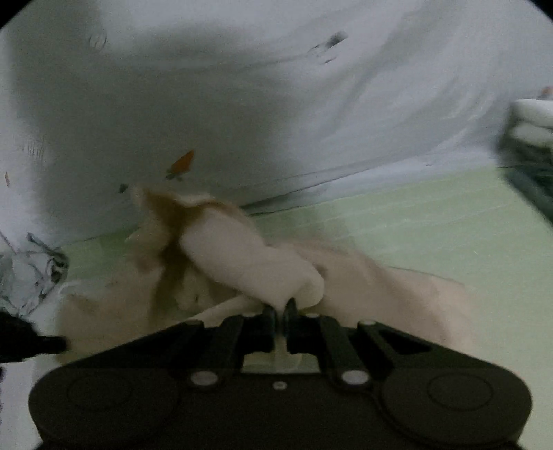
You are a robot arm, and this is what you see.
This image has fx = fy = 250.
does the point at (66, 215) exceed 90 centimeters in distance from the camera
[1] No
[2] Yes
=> 1
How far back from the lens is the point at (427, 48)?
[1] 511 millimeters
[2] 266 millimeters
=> 2
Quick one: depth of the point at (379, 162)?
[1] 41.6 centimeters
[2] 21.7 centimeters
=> 1
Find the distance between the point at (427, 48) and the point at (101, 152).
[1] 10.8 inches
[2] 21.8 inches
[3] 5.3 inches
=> 2
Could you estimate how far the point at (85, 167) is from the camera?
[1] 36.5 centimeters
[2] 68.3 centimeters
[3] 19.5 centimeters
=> 1
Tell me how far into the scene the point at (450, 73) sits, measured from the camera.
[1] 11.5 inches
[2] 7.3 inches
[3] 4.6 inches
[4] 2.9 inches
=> 1
